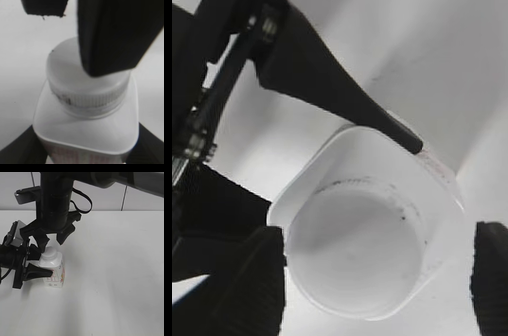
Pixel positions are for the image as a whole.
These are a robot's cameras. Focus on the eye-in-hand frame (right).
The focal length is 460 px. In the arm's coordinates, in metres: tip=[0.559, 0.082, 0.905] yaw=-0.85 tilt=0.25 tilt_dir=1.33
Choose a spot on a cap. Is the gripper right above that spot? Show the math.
Cap: pixel (353, 249)
Spot straight below the gripper: (383, 245)
Offset right in the image ≈ -0.008 m
Offset up in the image ≈ -0.001 m
Image right, in the arm's axes = (cos(yaw), sin(yaw)) = (cos(-0.85), sin(-0.85)) = (0.660, -0.751)
Image up, in the arm's axes = (-sin(yaw), cos(yaw)) = (0.751, 0.660)
Move = offset right * image right + offset up * image up = -0.008 * (0.660, -0.751) + (-0.001) * (0.751, 0.660) = (-0.006, 0.005) m
Goal = tip + move = (0.559, 0.082) + (-0.006, 0.005) = (0.553, 0.087) m
Distance to move = sqrt((-0.006)^2 + 0.005^2) = 0.008 m
Lined up (within 0.02 m)? 0.008 < 0.02, so yes
